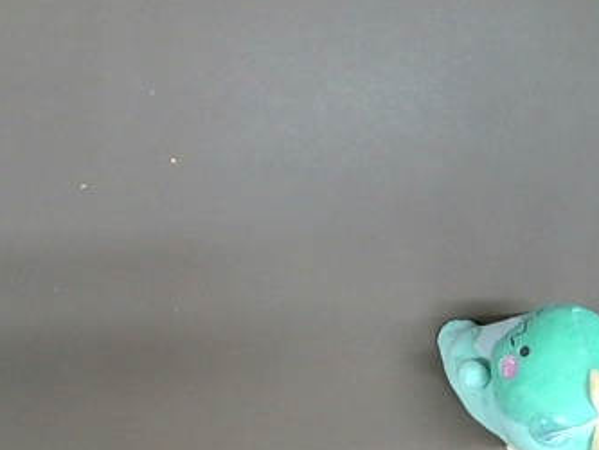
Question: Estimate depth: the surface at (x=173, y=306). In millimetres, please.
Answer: 628 mm

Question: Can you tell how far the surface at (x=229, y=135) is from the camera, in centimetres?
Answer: 61.7 cm

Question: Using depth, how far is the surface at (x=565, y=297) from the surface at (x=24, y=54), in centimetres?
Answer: 53.5 cm

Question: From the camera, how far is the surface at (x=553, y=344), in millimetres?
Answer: 490 mm

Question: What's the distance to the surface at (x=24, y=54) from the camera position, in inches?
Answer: 23.5 in

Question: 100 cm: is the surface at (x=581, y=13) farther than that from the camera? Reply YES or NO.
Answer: NO

